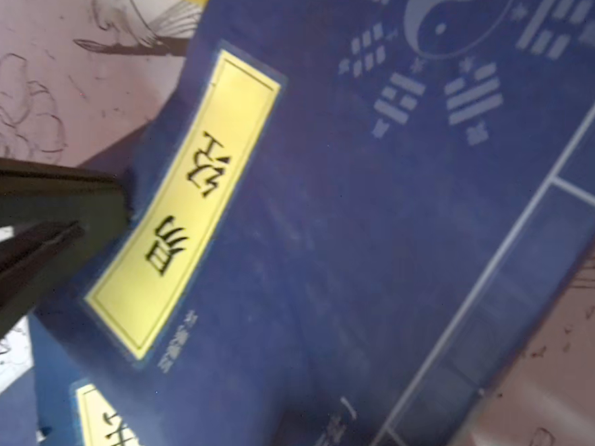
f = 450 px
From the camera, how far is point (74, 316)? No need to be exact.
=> I'd estimate 16 cm.
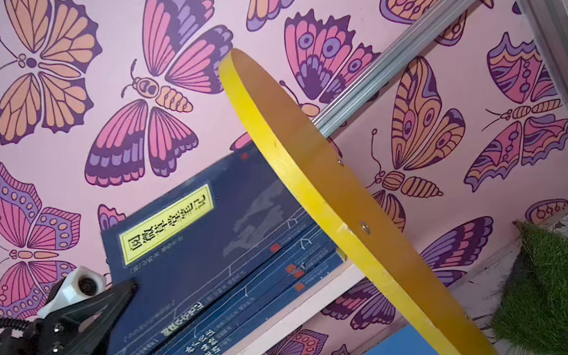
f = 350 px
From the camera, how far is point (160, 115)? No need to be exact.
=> I'd estimate 58 cm.
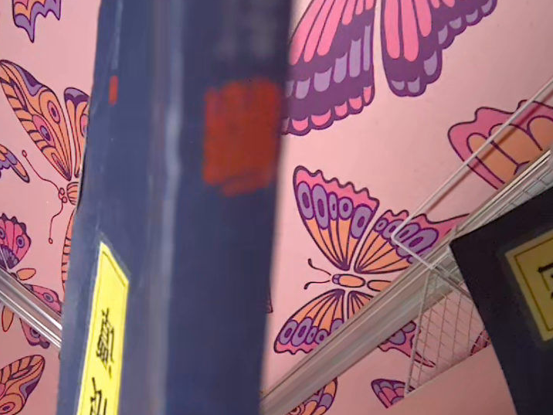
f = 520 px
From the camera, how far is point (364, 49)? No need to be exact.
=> I'd estimate 47 cm.
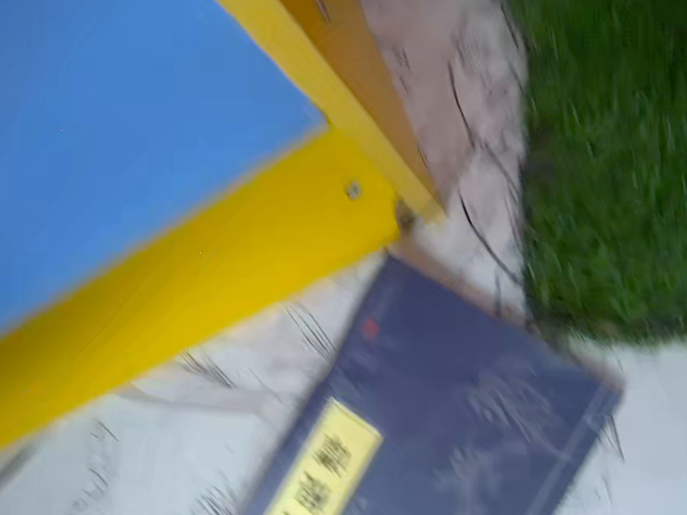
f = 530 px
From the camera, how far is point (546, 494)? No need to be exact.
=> I'd estimate 25 cm.
